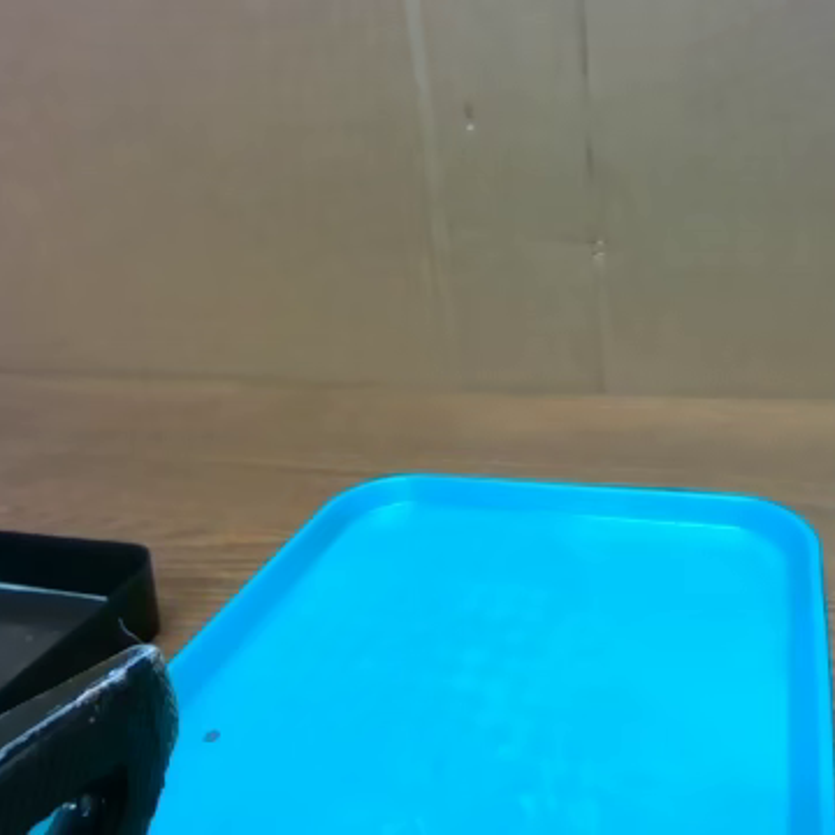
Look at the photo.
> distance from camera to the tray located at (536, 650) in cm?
From the lens, the tray located at (536, 650) is about 36.5 centimeters away.
